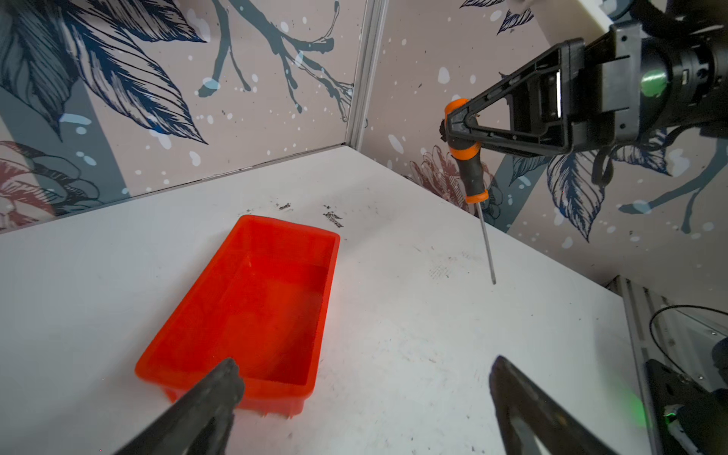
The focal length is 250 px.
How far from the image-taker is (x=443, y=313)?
1.188ft

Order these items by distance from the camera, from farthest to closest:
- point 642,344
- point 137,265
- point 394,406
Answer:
1. point 642,344
2. point 137,265
3. point 394,406

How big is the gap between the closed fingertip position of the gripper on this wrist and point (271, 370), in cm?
20.5

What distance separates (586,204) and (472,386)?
45.9 cm

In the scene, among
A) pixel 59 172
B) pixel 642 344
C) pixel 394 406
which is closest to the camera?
pixel 394 406

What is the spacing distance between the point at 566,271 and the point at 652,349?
151 mm

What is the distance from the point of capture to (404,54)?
2.110 ft

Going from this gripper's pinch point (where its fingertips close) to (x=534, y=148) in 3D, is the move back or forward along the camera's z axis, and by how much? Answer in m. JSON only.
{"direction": "forward", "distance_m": 0.087}

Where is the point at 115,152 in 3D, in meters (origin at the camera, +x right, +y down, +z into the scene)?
(-0.387, -0.101, 0.400)

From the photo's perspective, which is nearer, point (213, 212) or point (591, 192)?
point (213, 212)

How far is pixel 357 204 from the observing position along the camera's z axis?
53.1cm

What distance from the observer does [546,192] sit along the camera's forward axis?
559mm

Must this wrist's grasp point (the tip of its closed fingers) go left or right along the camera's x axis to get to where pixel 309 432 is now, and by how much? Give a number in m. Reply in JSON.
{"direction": "left", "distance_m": 0.047}

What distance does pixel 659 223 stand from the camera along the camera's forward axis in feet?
1.551

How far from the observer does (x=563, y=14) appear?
17.9cm

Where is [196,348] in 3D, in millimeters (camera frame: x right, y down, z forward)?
(-163, 117, 251)

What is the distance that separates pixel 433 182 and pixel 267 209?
0.457 meters

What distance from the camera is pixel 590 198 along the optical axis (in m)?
0.519

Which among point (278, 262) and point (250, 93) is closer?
point (278, 262)

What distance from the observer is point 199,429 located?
0.074 metres

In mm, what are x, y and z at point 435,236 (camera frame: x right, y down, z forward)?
(144, 26, 503)

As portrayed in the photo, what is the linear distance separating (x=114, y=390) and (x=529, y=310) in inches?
20.11

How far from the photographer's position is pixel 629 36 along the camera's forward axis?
0.469 ft

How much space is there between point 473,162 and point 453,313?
0.234m

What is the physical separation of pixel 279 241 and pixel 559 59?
12.95 inches

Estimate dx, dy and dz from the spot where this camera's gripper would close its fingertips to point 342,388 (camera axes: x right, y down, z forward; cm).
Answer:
(-1.9, 10.8, 16.8)

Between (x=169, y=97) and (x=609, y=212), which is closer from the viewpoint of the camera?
(x=169, y=97)
